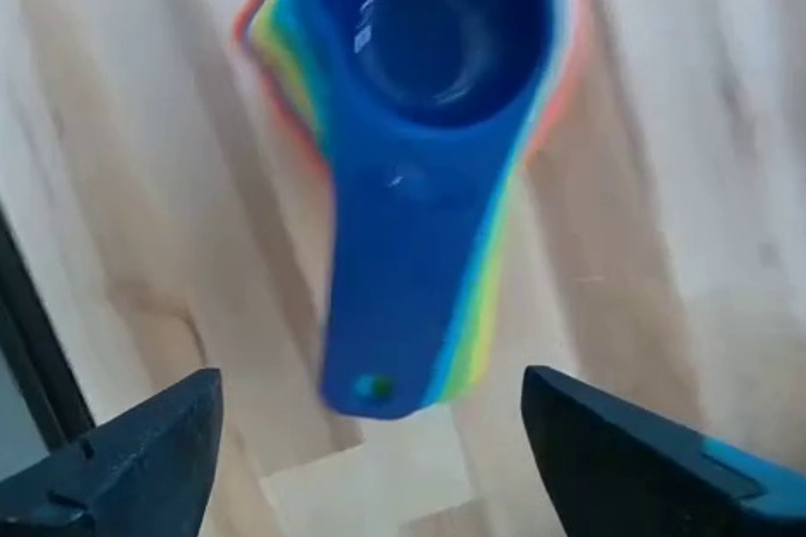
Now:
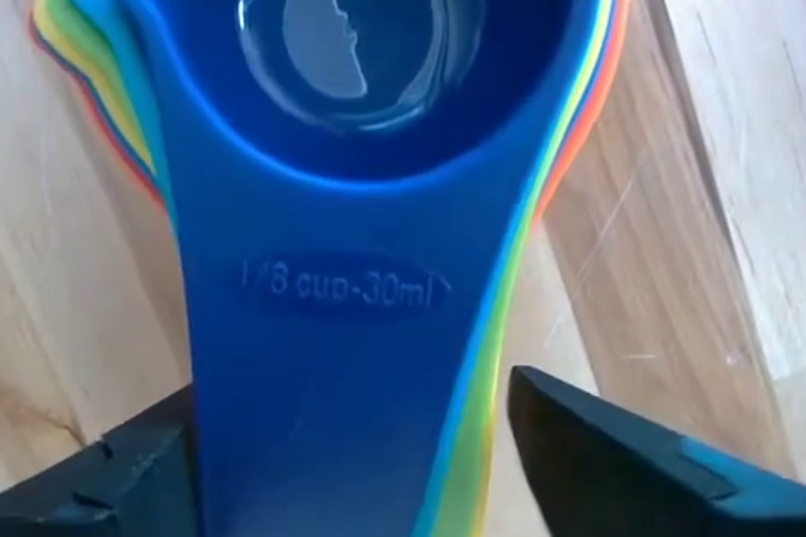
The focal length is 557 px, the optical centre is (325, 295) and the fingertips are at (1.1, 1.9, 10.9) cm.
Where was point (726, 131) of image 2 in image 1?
[653, 125]
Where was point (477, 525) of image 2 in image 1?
[477, 360]
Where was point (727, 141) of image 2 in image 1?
[653, 132]
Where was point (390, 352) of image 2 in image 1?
[439, 229]
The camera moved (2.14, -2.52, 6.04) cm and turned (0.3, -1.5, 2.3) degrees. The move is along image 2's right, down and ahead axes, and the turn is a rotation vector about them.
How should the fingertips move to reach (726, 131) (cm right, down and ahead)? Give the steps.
Same point in image 1: (653, 125)
Lens distortion: small
Corrected for the turn = (653, 125) rotated by (-0.3, 1.5, -2.3) degrees = (665, 112)
Shift in x = 665 - 726 = -61 px
Pixels from centre = 665 - 325 = 340 px
Depth = (focal length * move right - pixels from centre * move ahead) / shift = (557 * 2.14 - 340 * 6.04) / (-61) = (1191.98 - 2053.6) / (-61) = -861.62 / (-61) = 14.1 cm
Right of the camera ~ 10.3 cm
Down from the camera ~ -4.2 cm
Offset = (right, down, depth) - fingertips = (10.3, -4.2, 14.1) - (1.1, 1.9, 10.9) = (9.2, -6.1, 3.2) cm
If I closed now, would that point be between the fingertips? no
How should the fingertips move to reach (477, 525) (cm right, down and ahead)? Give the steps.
Same point in image 1: (477, 360)
Lens distortion: small
Corrected for the turn = (477, 360) rotated by (-0.3, 1.5, -2.3) degrees = (495, 357)
Shift in y = 357 - 525 = -168 px
Pixels from centre = 357 - 295 = 62 px
Depth = (focal length * move down - pixels from centre * move ahead) / shift = (557 * (-2.52) - 62 * 6.04) / (-168) = (-1403.64 - 374.48) / (-168) = -1778.12 / (-168) = 10.6 cm
Right of the camera = (x - centre x) * depth / focal length = (477 - 325) * 10.6 / 557 = 2.9 cm
Down from the camera = (y - centre y) * depth / focal length = (525 - 295) * 10.6 / 557 = 4.4 cm
Offset = (right, down, depth) - fingertips = (2.9, 4.4, 10.6) - (1.1, 1.9, 10.9) = (1.8, 2.5, -0.3) cm
If I closed now, would that point be between the fingertips? no
